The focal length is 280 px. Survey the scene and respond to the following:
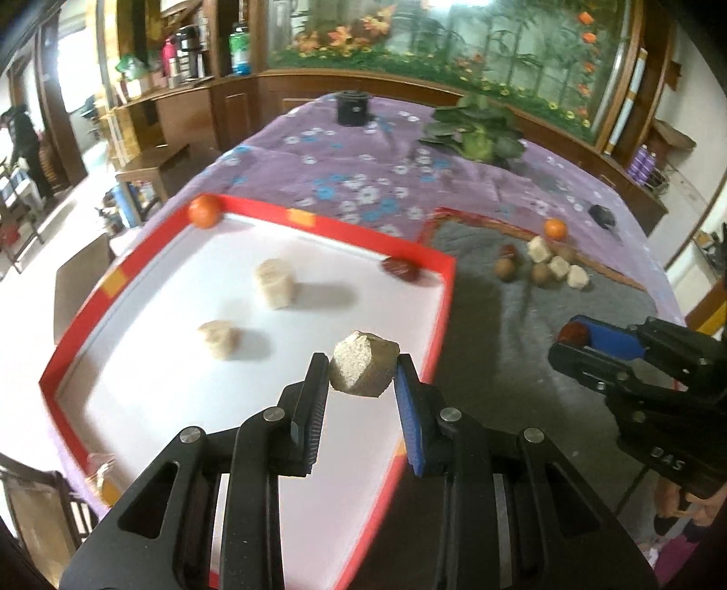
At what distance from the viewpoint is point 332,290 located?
20.9 centimetres

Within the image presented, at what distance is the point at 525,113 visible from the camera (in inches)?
37.25

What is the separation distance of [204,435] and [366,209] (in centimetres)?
26.4

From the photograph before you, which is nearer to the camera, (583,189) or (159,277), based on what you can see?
(159,277)

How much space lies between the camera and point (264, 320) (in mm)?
188

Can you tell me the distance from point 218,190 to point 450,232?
0.271 m

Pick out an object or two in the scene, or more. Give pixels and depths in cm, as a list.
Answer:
- red date (402,269): 21.6 cm
- orange (205,211): 23.7 cm
- red-rimmed white tray (346,231): 22.8 cm

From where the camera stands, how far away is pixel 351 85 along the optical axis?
1004mm

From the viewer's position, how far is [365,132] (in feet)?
1.403

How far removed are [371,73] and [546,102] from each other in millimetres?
867

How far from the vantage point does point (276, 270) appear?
18.2 cm

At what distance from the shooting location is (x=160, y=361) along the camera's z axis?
6.25 inches

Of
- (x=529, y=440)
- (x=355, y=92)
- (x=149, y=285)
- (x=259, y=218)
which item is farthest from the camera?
(x=355, y=92)

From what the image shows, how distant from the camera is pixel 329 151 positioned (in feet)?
1.211

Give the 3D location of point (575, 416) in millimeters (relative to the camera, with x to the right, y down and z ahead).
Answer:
(174, 97, 161)

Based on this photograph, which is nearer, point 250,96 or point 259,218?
point 259,218

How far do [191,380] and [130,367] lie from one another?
0.060 metres

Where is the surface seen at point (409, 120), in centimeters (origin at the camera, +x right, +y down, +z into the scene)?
(10.3, -36.8, 49.5)
